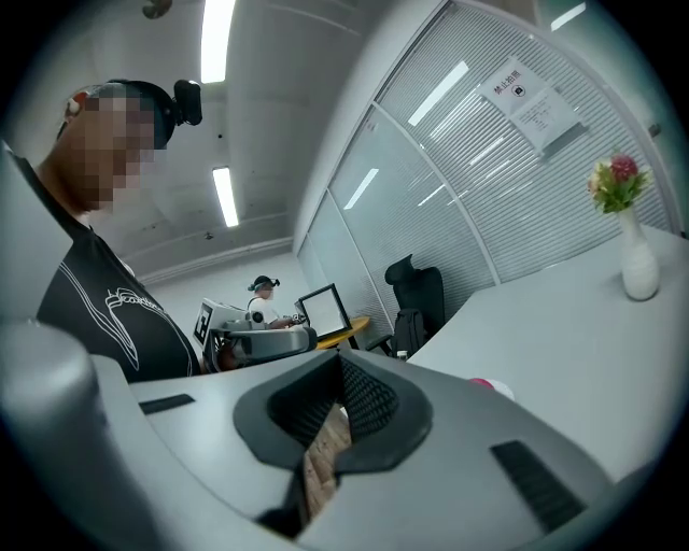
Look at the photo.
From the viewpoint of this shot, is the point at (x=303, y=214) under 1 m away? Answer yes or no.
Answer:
No
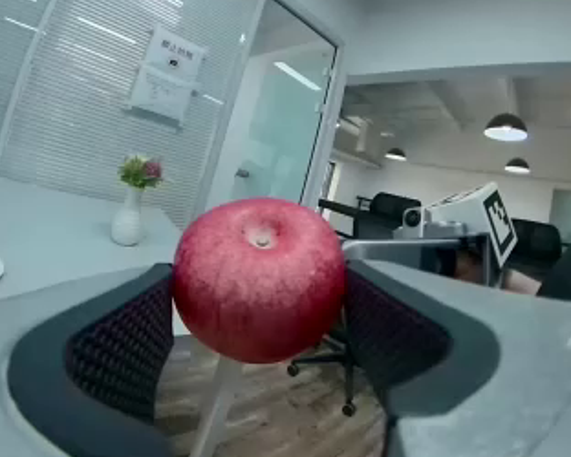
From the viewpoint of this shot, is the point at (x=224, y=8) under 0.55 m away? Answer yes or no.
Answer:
No
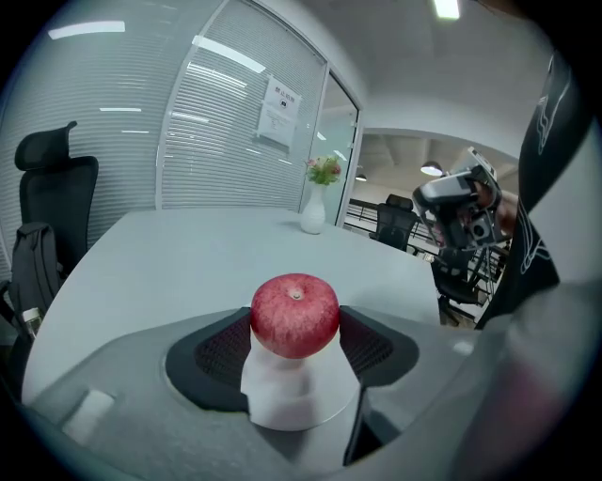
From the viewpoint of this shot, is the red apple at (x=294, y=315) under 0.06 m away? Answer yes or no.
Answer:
No
